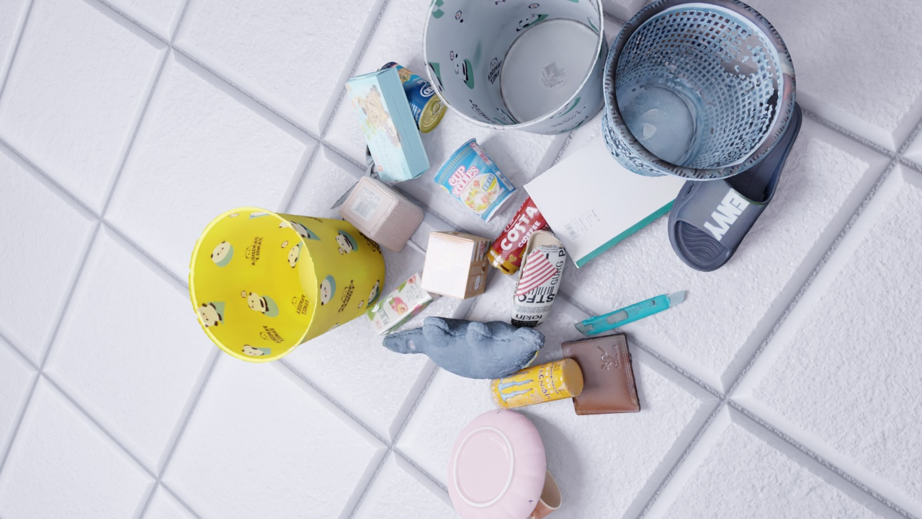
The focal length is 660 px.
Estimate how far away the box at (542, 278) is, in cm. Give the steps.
Endpoints: (550, 231), (521, 326)
Actual size ≈ 15.2 cm
Apparent size = √((550 - 521)² + (326 - 231)²) = 99 px
Depth = focal length × actual size / apparent size = 660 × 15.2 / 99 = 101.3 cm
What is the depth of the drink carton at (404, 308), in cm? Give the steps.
Endpoints: (372, 326), (423, 288)
Actual size ≈ 10.8 cm
Apparent size = √((423 - 372)² + (326 - 288)²) = 64 px
Depth = focal length × actual size / apparent size = 660 × 10.8 / 64 = 111.4 cm
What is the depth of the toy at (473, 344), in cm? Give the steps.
Endpoints: (382, 343), (537, 353)
Actual size ≈ 24.3 cm
Apparent size = √((537 - 382)² + (353 - 343)²) = 155 px
Depth = focal length × actual size / apparent size = 660 × 24.3 / 155 = 103.5 cm
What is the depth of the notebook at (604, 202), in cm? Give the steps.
Endpoints: (568, 256), (684, 180)
Actual size ≈ 20.4 cm
Apparent size = √((684 - 568)² + (256 - 180)²) = 139 px
Depth = focal length × actual size / apparent size = 660 × 20.4 / 139 = 96.9 cm
